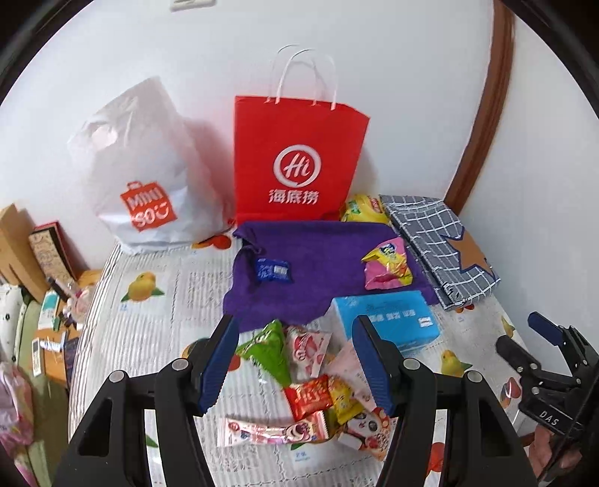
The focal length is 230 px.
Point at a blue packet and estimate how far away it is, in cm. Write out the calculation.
Position in the image: (269, 269)
Edges: (255, 269), (289, 270)
Apparent size = sqrt((289 - 255)^2 + (270 - 269)^2) = 34 px
Actual size: about 5.7 cm
Distance from the camera = focal length * actual size / apparent size = 230 * 5.7 / 34 = 38.6 cm
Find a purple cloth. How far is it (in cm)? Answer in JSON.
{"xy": [323, 254], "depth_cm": 44.9}
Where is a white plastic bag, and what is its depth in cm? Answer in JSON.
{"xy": [134, 153], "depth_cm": 24.1}
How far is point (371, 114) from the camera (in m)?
0.429
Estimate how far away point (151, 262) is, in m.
0.376
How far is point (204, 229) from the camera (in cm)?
41.5
